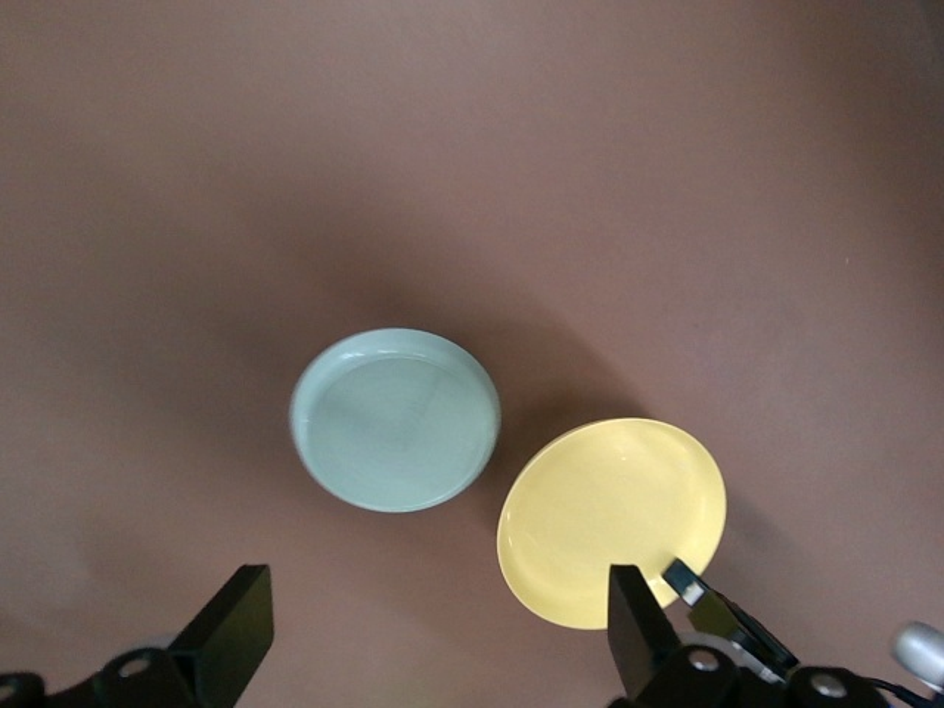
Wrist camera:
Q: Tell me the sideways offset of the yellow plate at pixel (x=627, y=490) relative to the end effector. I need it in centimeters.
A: right: 14.7 cm
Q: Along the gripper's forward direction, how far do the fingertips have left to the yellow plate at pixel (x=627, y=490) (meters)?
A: roughly 0.350 m
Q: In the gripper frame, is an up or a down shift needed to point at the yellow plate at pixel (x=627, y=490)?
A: down
